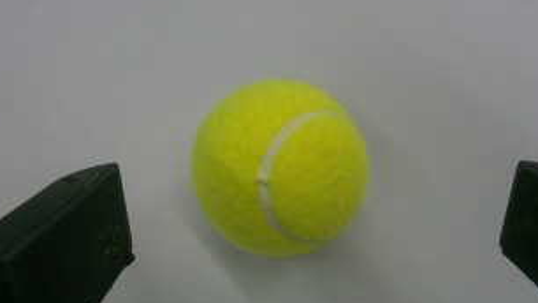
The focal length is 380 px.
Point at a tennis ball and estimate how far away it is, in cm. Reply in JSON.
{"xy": [278, 152], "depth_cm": 11.8}
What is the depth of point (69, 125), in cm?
19.9
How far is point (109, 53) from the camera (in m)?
0.216
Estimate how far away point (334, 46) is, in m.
0.210
